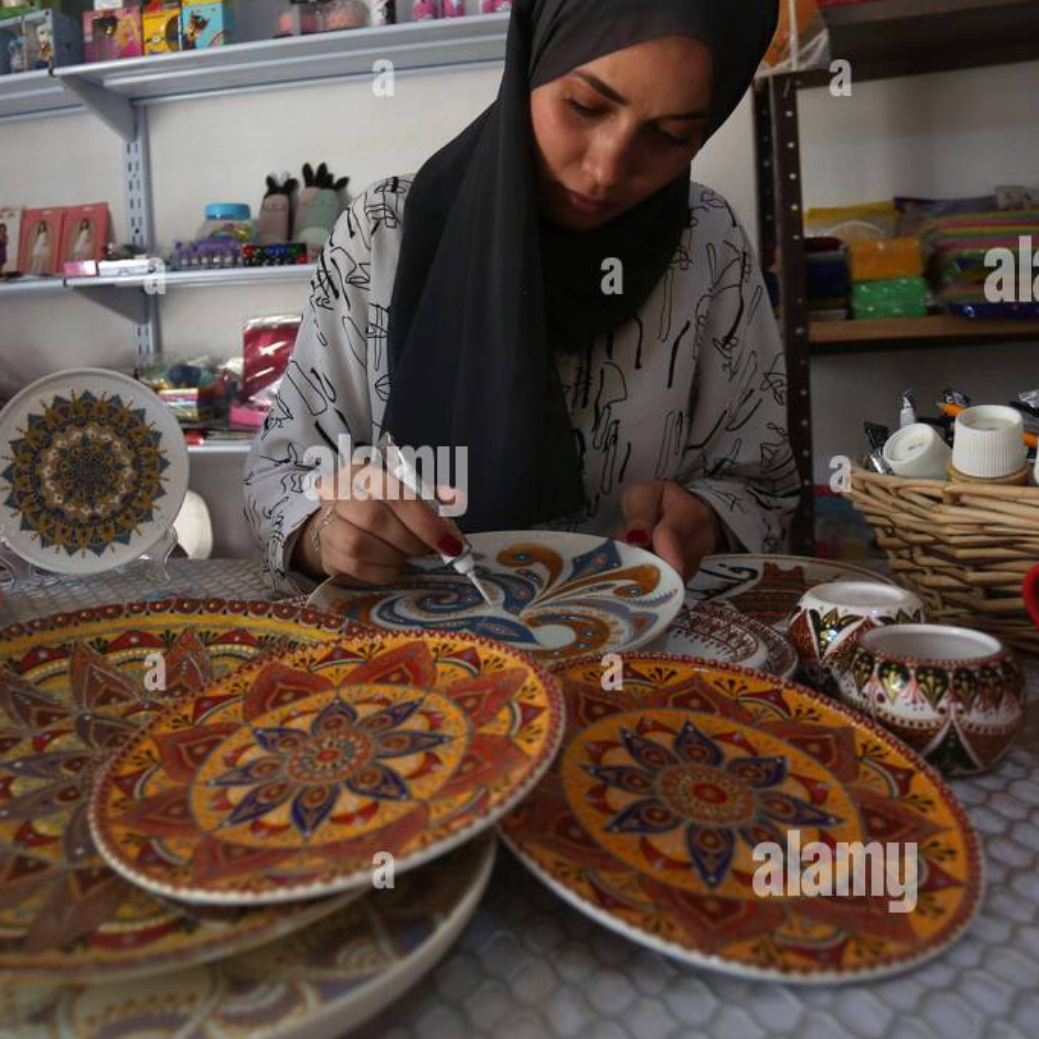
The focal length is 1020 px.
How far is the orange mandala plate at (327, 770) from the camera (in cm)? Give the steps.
Opposite edges: (92, 839), (563, 702)
Physical span: about 21.8 cm
Apparent span = sqrt((563 - 92)^2 + (839 - 702)^2) = 491 px
Depth = focal length * physical span / apparent span = 1020 * 21.8 / 491 = 45.3 cm
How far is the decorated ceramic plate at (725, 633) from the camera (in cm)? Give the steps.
Opposite edges: (659, 639), (796, 666)
Physical span: about 10.0 cm
Apparent span = sqrt((796 - 659)^2 + (666 - 639)^2) = 140 px
Depth = focal length * physical span / apparent span = 1020 * 10.0 / 140 = 72.9 cm
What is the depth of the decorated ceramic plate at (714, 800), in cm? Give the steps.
Opposite edges: (556, 760), (980, 906)
Physical span: about 20.0 cm
Apparent span = sqrt((980 - 556)^2 + (906 - 760)^2) = 448 px
Depth = focal length * physical span / apparent span = 1020 * 20.0 / 448 = 45.5 cm
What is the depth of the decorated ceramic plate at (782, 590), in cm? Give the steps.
Opposite edges: (704, 560), (886, 581)
Physical span: about 16.6 cm
Apparent span = sqrt((886 - 704)^2 + (581 - 560)^2) = 183 px
Depth = focal length * physical span / apparent span = 1020 * 16.6 / 183 = 92.5 cm
